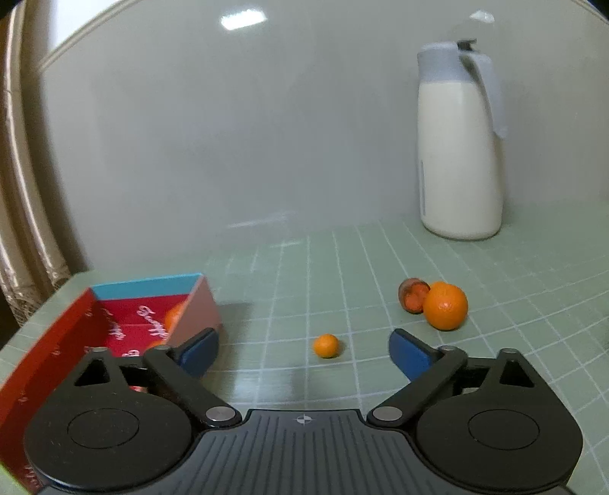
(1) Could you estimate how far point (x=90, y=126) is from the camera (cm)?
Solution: 41.0 cm
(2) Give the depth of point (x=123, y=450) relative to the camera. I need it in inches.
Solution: 1.6 in
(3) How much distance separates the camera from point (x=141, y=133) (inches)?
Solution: 16.6 in
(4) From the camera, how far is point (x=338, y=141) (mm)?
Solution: 418 mm
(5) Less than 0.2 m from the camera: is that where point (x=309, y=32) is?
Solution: Nope
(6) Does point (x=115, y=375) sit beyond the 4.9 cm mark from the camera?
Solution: Yep
